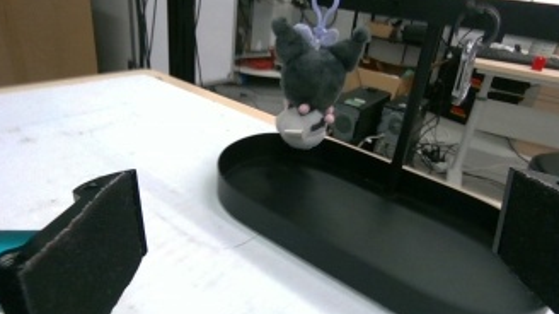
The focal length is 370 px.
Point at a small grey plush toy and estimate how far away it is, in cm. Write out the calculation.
Location: (316, 65)
Endpoints: (306, 147), (319, 47)
Apparent span = sqrt((319 - 306)**2 + (147 - 47)**2) = 101 px
True span ~ 9.8 cm
Depth = focal length * true span / apparent span = 370 * 9.8 / 101 = 35.9 cm
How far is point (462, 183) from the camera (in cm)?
184.3
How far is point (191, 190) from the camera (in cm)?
35.7
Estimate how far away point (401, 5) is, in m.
0.30
